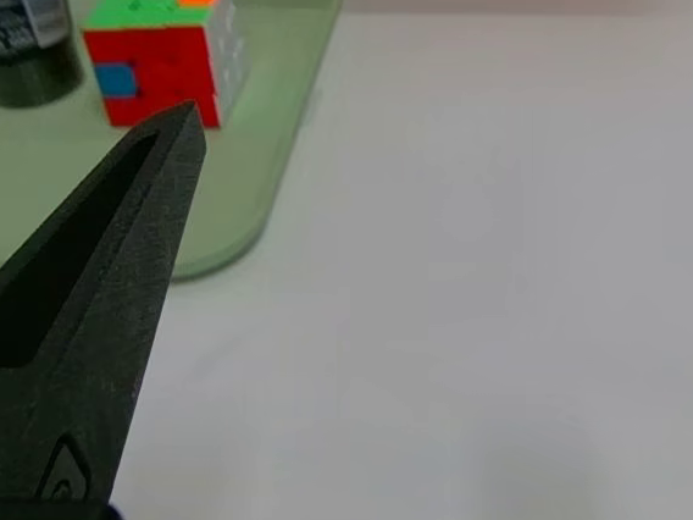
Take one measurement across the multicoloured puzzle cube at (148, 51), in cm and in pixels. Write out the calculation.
Physical size ≈ 7.1 cm
Edges: (91, 56), (243, 45)
Size in pixels = √((243 - 91)² + (56 - 45)²) = 152 px
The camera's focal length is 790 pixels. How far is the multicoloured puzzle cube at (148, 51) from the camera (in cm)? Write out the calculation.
Depth = focal length × physical size / size in pixels = 790 × 7.1 / 152 = 36.9 cm
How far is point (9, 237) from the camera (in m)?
0.321
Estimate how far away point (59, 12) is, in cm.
38.3
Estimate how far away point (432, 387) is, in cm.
26.3
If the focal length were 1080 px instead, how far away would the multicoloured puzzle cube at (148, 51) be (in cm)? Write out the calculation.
Depth = focal length × physical size / size in pixels = 1080 × 7.1 / 152 = 50.4 cm
